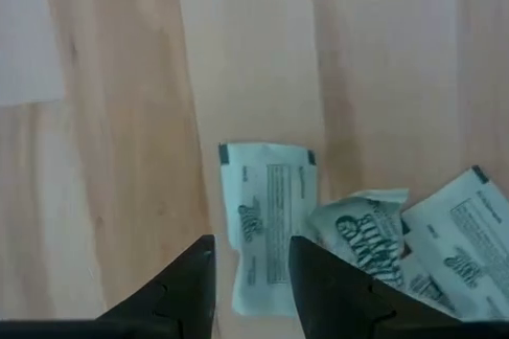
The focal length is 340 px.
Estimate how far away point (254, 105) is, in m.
0.115
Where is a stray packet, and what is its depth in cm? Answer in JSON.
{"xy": [268, 171], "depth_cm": 11.6}
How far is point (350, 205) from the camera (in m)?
0.115
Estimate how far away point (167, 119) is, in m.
0.117
